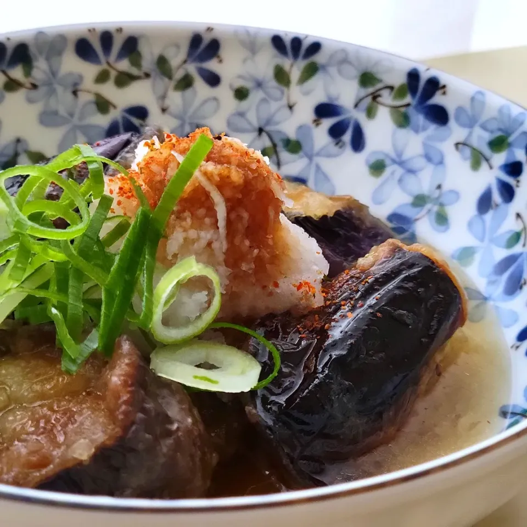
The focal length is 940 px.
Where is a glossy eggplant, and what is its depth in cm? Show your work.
Pixel: (353, 360)
Opposite edges: (279, 464), (435, 257)
Size in pixels = sqrt((435 - 279)**2 + (464 - 257)**2) = 259 px
Physical size ~ 4.9 cm
Depth = focal length * physical size / size in pixels = 940 * 4.9 / 259 = 17.8 cm
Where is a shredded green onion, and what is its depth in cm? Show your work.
Pixel: (165, 214)
Opposite edges: (140, 321), (201, 135)
Size in pixels = sqrt((201 - 140)**2 + (321 - 135)**2) = 196 px
Physical size ~ 3.7 cm
Depth = focal length * physical size / size in pixels = 940 * 3.7 / 196 = 17.7 cm
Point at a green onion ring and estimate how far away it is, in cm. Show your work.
Pixel: (169, 298)
Opposite edges: (166, 343), (198, 264)
Size in pixels = sqrt((198 - 166)**2 + (343 - 264)**2) = 85 px
Physical size ~ 1.6 cm
Depth = focal length * physical size / size in pixels = 940 * 1.6 / 85 = 17.7 cm
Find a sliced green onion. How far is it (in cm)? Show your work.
Pixel: (123, 281)
Opposite edges: (102, 352), (144, 209)
Size in pixels = sqrt((144 - 102)**2 + (352 - 209)**2) = 149 px
Physical size ~ 2.7 cm
Depth = focal length * physical size / size in pixels = 940 * 2.7 / 149 = 17.0 cm
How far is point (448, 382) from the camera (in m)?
0.208
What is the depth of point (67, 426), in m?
0.155
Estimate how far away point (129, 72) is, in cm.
25.7
